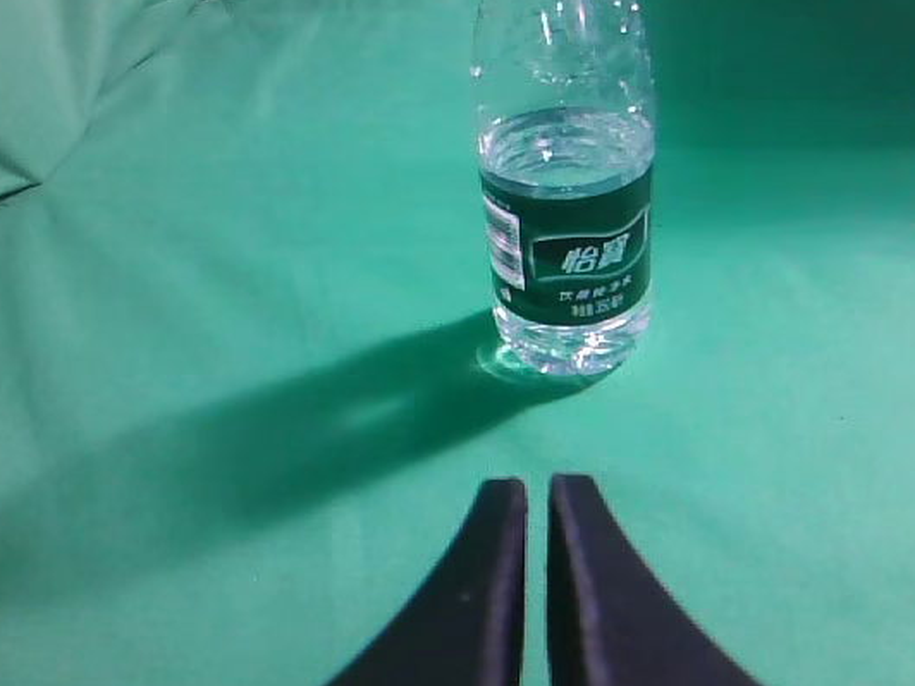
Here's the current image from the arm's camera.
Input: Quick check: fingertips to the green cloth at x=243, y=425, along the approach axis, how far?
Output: 7 in.
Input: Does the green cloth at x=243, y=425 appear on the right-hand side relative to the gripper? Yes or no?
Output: No.
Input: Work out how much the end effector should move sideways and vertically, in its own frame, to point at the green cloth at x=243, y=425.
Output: Left 4 in, down 3 in.
